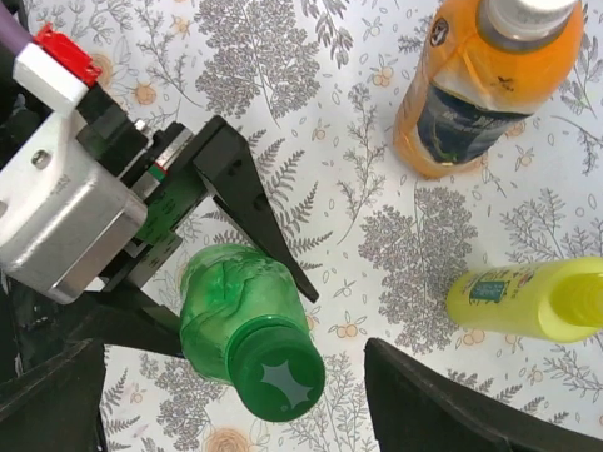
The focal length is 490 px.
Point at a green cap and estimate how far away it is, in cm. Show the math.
Location: (275, 366)
Opposite edges: (249, 322), (301, 415)
Span in the image = √((301 - 249)² + (415 - 322)²) = 107 px
Physical span ≈ 3.6 cm
Distance from the camera = focal length × physical span / span in the image = 490 × 3.6 / 107 = 16.5 cm
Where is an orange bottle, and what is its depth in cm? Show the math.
Location: (501, 50)
Opposite edges: (424, 47), (550, 95)
Span in the image = √((550 - 424)² + (95 - 47)²) = 135 px
Physical span ≈ 6.2 cm
Distance from the camera = focal length × physical span / span in the image = 490 × 6.2 / 135 = 22.5 cm
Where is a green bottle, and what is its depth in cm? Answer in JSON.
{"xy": [244, 334], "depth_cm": 17.1}
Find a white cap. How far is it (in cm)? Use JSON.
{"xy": [526, 9], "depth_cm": 17.8}
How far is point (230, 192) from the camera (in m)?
0.211
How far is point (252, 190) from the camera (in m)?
0.222
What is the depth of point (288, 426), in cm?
40.7
